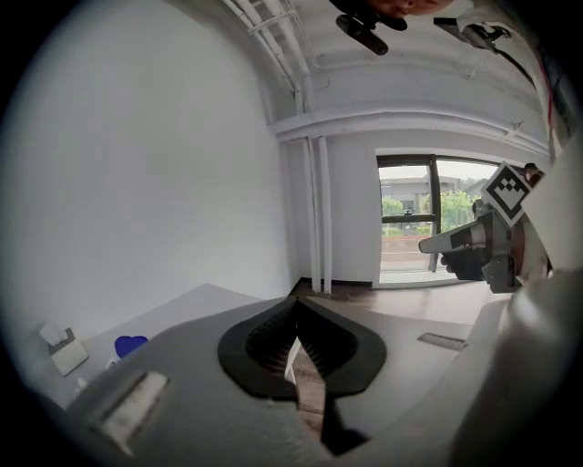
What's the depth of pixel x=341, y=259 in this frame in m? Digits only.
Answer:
1.73
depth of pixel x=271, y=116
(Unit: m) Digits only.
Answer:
1.34
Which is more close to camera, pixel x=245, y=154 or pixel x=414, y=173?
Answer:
pixel x=245, y=154
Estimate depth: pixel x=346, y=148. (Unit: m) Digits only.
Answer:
1.47
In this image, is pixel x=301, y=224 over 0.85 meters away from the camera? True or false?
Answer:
True
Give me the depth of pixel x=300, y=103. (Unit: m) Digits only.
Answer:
1.32
